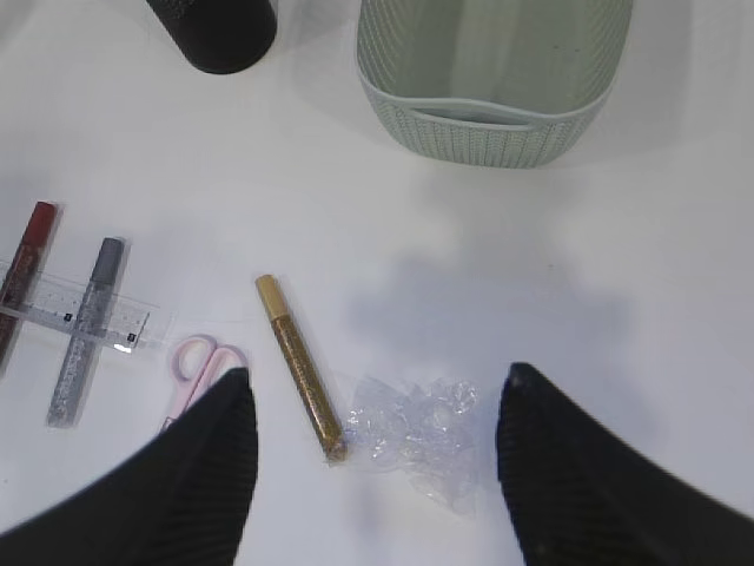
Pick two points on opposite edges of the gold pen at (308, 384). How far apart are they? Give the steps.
True span ~ 12.8 cm
Edge pixels: (262, 276), (341, 459)
Span in the image = sqrt((341 - 262)**2 + (459 - 276)**2) = 199 px
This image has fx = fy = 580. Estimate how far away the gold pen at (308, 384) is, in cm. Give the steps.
Distance = focal length * true span / span in the image = 580 * 12.8 / 199 = 37.3 cm
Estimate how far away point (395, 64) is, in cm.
40.8
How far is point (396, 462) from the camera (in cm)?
35.0
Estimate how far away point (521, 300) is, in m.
0.37
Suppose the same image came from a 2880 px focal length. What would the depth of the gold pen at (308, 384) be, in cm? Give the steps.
Distance = focal length * true span / span in the image = 2880 * 12.8 / 199 = 185.2 cm
